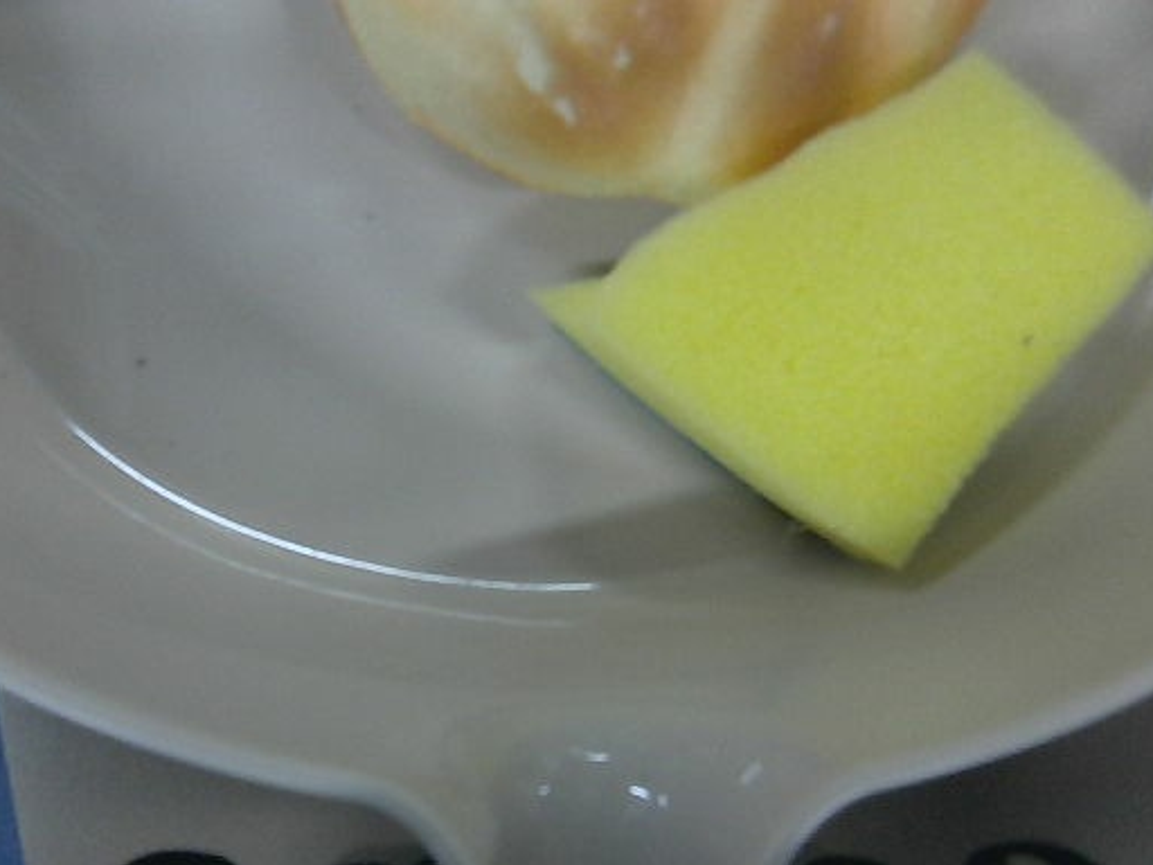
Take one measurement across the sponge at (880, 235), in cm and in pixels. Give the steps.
Actual size: about 6.3 cm
Opposite edges: (704, 448), (1010, 79)
Apparent size = sqrt((1010 - 704)^2 + (448 - 79)^2) = 479 px
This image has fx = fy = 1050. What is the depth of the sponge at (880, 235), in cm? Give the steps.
Depth = focal length * actual size / apparent size = 1050 * 6.3 / 479 = 13.8 cm
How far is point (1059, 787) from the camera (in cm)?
19.0
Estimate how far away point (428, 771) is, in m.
0.141
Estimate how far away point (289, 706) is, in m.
0.153
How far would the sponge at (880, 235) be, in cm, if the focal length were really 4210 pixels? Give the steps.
Depth = focal length * actual size / apparent size = 4210 * 6.3 / 479 = 55.4 cm
